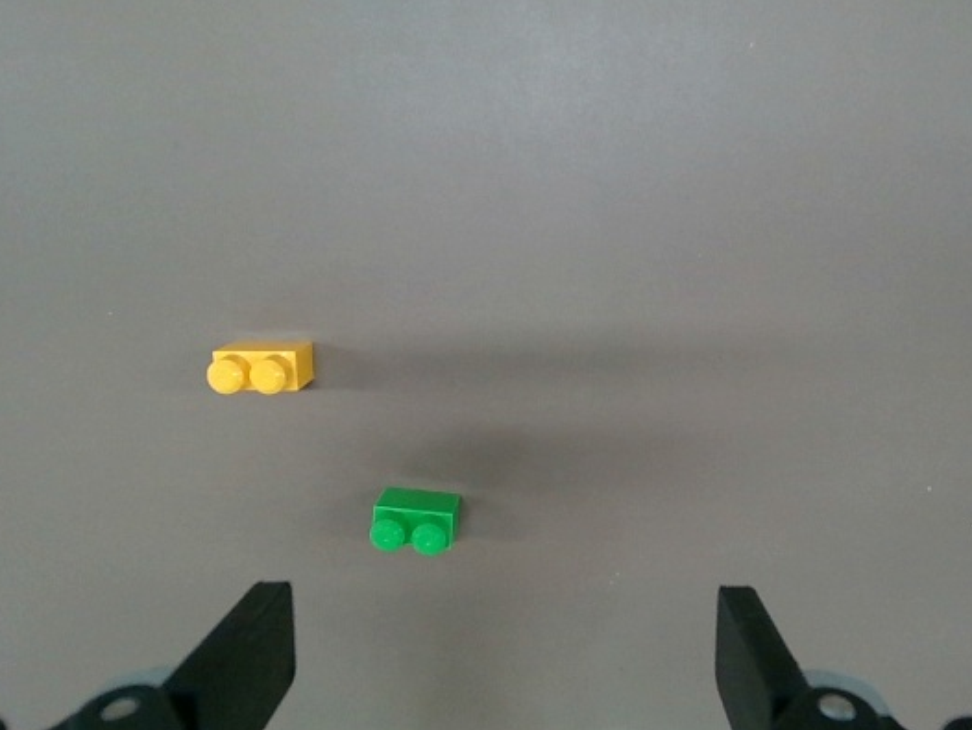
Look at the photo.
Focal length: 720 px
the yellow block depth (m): 0.520
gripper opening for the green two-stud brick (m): 0.065
